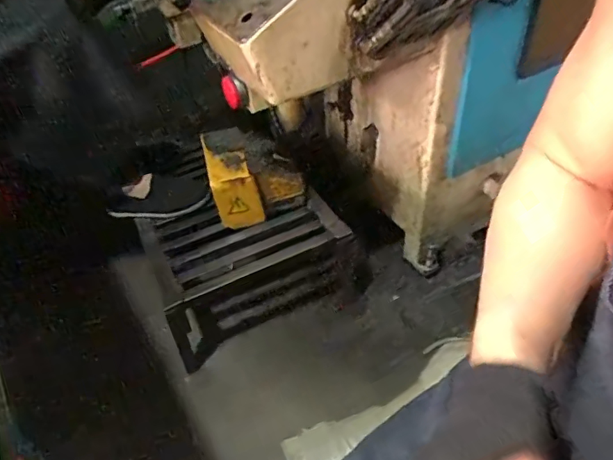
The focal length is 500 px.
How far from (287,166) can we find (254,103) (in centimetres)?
34.0

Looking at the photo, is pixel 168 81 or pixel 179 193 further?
pixel 179 193

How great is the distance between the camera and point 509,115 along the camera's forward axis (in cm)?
118.0

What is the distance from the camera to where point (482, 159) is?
1.24 meters

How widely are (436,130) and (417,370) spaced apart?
25.50 inches

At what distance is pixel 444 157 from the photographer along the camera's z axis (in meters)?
1.15

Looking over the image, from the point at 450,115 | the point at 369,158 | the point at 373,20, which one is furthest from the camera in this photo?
the point at 369,158

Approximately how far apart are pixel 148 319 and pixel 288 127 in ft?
2.04

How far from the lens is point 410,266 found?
4.443 ft

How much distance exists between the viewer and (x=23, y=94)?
1.06 metres

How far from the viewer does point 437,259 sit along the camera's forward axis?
136.0cm

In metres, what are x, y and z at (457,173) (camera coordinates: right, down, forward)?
(0.356, -0.133, 1.212)

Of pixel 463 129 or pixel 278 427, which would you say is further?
pixel 278 427

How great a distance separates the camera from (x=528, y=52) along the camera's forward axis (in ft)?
3.57

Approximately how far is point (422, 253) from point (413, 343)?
26.6 centimetres

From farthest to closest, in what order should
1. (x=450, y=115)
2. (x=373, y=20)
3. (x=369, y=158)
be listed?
(x=369, y=158), (x=450, y=115), (x=373, y=20)

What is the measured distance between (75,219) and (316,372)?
2.363ft

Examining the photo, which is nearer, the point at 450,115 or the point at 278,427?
the point at 450,115

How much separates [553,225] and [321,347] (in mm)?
1076

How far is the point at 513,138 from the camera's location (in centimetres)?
123.7

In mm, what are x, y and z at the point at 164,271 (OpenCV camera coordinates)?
(-323, 94, 1129)

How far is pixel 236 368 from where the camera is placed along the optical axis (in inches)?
50.25

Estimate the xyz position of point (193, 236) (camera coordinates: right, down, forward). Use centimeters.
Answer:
(-27.3, 1.6, 120.1)
